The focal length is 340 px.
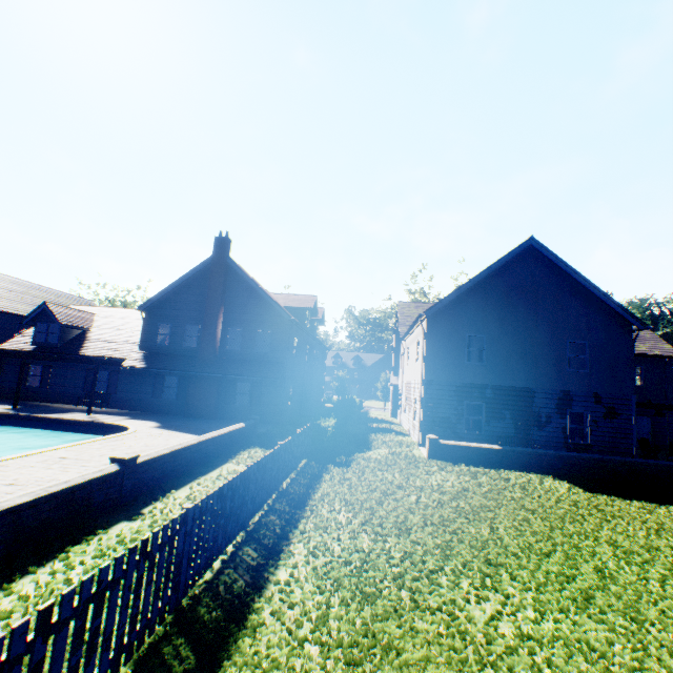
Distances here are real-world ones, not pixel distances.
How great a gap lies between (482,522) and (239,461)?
800cm

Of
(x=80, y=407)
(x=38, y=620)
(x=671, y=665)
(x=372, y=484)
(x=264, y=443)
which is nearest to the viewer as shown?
(x=38, y=620)

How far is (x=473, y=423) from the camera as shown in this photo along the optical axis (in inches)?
689

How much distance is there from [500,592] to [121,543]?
638 cm

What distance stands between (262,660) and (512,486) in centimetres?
1046

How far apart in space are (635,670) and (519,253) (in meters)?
17.5

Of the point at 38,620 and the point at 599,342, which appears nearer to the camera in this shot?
the point at 38,620

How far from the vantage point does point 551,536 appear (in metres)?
7.55

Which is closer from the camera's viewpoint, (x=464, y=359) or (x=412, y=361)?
(x=464, y=359)

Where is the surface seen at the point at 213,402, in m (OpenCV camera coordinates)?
(-7.81, 4.19, 21.45)

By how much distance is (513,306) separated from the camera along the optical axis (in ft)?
58.1

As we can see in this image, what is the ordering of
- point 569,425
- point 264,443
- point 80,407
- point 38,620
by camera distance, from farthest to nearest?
1. point 80,407
2. point 569,425
3. point 264,443
4. point 38,620

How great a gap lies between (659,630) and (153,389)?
80.5ft

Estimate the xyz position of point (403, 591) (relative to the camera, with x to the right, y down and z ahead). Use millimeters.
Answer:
(1034, 3949, 5211)

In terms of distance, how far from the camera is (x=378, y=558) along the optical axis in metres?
5.99

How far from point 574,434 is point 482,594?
15383mm

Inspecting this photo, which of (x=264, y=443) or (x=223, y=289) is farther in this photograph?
(x=223, y=289)

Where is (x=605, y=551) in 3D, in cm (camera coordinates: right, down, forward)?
(569, 456, 713)

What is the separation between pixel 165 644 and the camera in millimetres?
3789

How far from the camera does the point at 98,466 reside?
10.0 meters

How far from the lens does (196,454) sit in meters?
10.9

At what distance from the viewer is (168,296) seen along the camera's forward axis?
23375mm

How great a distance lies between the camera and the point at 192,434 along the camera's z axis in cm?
1597
